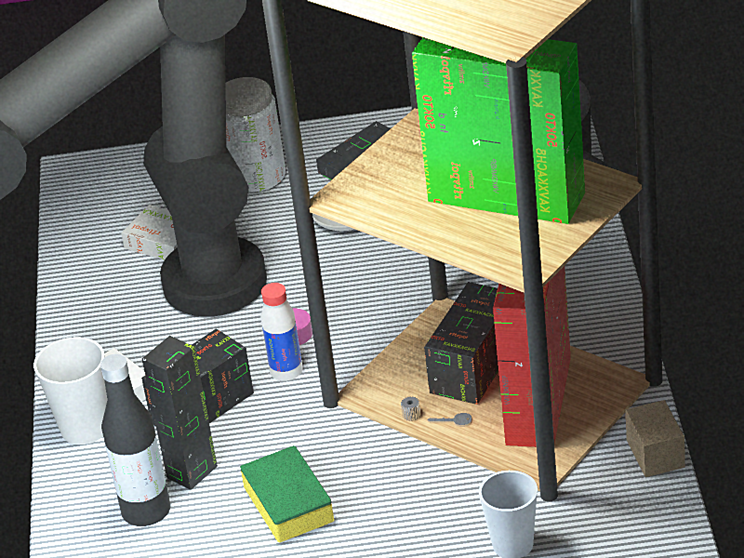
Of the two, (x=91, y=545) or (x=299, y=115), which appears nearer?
(x=91, y=545)

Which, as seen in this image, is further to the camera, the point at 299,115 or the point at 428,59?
the point at 299,115

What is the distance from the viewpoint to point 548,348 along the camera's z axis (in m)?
2.793

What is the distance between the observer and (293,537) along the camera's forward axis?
2807 millimetres

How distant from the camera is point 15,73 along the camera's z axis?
2.885 m

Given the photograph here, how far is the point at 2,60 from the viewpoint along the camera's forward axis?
530.3 centimetres

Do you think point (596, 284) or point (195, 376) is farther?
point (596, 284)

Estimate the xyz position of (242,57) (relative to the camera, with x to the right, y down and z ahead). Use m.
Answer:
(-0.281, -0.481, 5.217)

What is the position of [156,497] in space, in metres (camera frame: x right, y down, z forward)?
(-0.253, 0.257, 2.832)

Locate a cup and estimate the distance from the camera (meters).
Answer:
(73, 387), 2.902 meters

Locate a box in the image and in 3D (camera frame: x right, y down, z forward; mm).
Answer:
(483, 128), at (124, -167, 2680)

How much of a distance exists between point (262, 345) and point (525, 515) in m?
0.531

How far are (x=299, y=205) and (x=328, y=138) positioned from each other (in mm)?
662

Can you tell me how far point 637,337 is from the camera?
119.24 inches

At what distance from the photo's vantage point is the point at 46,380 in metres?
2.904

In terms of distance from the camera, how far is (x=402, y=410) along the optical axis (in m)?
2.937

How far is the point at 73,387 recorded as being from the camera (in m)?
2.902

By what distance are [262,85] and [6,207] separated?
1.682 meters

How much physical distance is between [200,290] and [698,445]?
4.225 feet
